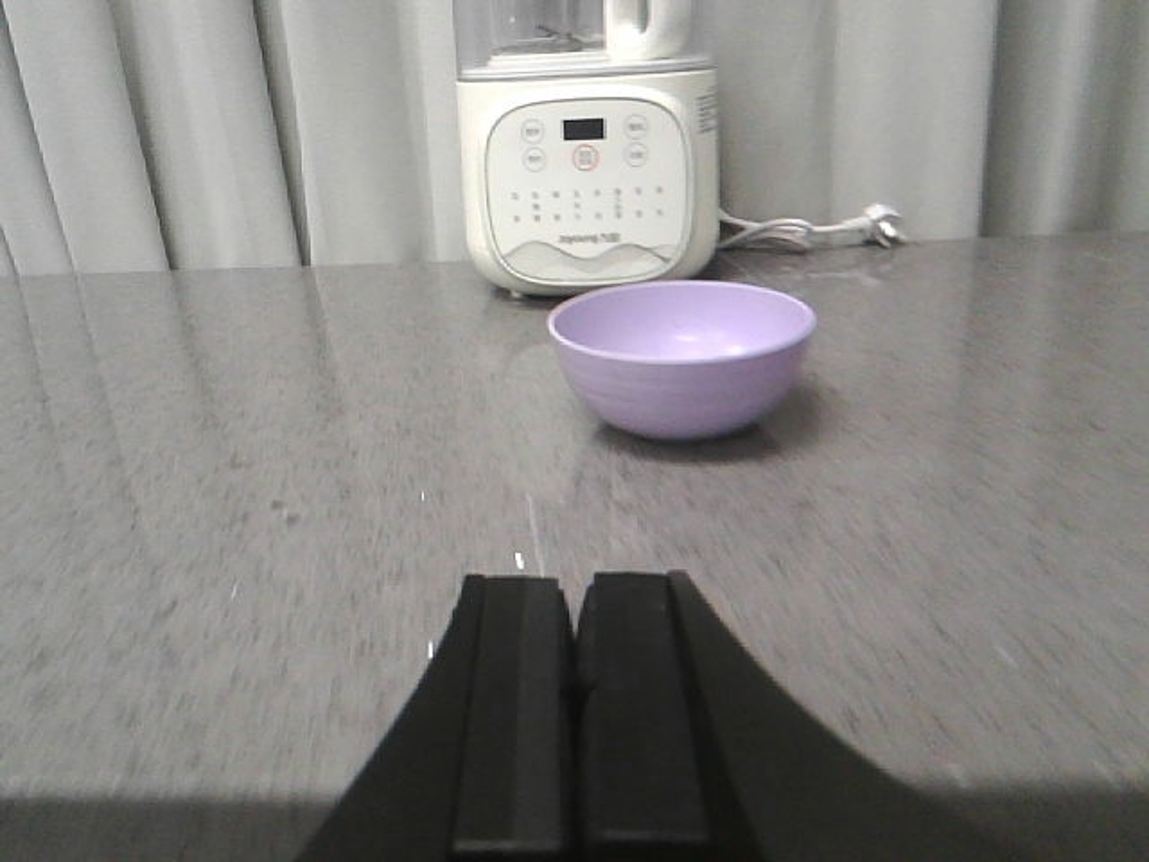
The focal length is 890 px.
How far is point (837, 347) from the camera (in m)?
0.569
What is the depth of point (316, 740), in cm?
27.2
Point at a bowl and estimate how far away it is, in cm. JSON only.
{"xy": [688, 381], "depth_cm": 40.0}
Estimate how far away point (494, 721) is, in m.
0.084
